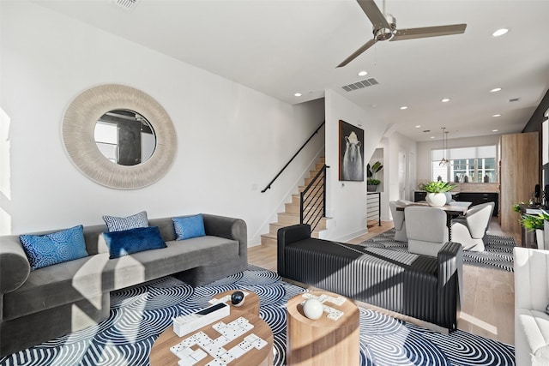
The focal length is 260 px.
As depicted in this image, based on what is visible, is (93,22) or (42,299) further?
(93,22)

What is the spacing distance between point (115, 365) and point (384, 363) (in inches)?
71.4

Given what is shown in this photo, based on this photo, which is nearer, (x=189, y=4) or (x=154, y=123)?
(x=189, y=4)

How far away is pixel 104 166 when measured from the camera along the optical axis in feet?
10.2

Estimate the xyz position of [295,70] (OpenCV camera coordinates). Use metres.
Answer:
(0.34, -1.80, 4.15)

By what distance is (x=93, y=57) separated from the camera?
3049 mm

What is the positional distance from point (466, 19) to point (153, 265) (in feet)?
13.8

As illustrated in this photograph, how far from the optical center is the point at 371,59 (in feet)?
12.2

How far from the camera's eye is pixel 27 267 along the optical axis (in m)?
1.91

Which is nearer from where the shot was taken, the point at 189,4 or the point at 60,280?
the point at 60,280

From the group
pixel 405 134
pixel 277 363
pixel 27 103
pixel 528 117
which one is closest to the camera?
pixel 277 363

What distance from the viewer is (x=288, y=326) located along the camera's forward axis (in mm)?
1666

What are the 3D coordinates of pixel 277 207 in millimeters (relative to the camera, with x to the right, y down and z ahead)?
(65, 523, 5652)

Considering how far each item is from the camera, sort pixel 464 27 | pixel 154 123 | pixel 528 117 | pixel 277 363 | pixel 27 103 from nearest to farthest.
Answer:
pixel 277 363, pixel 464 27, pixel 27 103, pixel 154 123, pixel 528 117

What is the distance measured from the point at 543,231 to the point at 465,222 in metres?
1.98

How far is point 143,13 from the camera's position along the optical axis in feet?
9.17

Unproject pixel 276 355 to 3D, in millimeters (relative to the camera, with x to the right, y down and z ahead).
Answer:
(15, 1204, 1813)

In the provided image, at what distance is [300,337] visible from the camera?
1.58 m

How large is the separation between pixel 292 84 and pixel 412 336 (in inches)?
162

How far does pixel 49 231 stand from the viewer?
2635 millimetres

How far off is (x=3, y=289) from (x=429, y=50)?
4954 millimetres

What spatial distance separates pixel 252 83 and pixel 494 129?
29.3 ft

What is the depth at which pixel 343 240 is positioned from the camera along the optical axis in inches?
211
